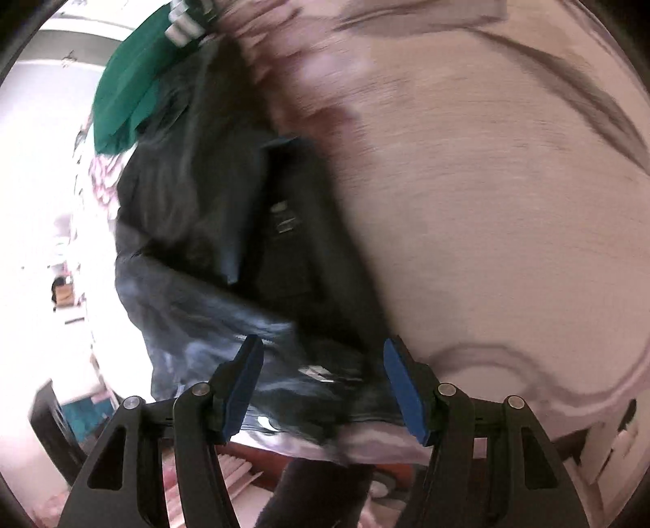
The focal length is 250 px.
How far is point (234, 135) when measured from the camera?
0.18 m

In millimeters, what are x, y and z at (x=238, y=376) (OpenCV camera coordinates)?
(-30, 34, 84)

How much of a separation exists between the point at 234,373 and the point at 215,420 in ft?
0.07

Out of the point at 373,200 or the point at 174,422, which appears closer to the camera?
the point at 174,422

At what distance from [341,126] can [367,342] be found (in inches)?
6.38

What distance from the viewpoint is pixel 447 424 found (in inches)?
2.26

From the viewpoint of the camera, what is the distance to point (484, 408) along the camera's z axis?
0.205 feet

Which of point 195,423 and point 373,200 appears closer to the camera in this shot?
point 195,423

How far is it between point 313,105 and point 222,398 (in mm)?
210

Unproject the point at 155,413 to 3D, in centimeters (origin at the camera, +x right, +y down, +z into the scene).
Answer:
(-5.5, 4.4, 6.1)

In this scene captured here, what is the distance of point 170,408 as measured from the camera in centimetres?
6.4

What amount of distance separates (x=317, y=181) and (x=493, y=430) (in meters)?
0.18

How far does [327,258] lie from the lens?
16.8 centimetres

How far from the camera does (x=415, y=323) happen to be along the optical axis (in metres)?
0.16

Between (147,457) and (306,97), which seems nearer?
(147,457)

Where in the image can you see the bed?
[508,203]

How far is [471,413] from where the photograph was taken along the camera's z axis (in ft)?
0.19

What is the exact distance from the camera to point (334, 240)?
0.554 feet
